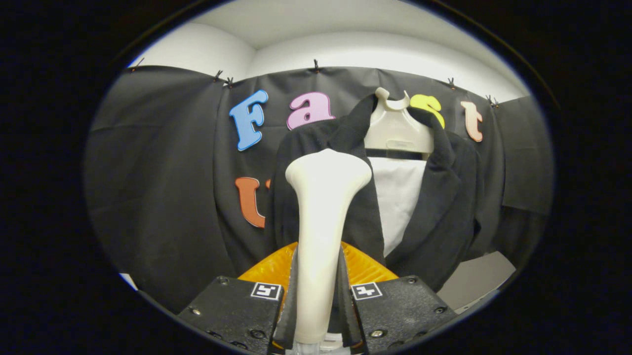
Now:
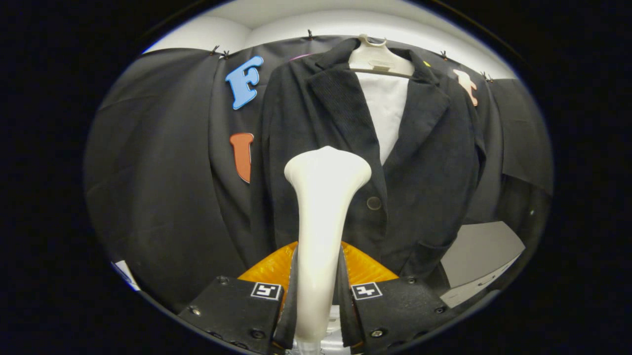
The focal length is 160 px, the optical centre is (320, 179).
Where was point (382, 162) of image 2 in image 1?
[385, 254]
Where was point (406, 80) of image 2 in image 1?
[422, 165]
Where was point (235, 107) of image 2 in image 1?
[240, 148]
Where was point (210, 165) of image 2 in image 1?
[215, 204]
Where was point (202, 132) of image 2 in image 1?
[207, 171]
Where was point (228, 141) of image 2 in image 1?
[233, 183]
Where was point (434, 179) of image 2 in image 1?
[429, 259]
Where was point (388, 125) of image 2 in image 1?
[396, 223]
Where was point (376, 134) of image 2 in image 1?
[384, 231]
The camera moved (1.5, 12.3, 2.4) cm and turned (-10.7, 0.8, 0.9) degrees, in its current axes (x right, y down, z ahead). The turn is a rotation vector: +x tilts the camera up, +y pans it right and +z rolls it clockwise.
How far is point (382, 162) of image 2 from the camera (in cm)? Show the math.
Same point in image 1: (385, 254)
Lens distortion: too large to triangulate
Depth ≈ 21.4 cm
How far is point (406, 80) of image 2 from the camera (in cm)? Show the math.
Same point in image 1: (422, 165)
Lens distortion: too large to triangulate
Depth ≈ 18.2 cm
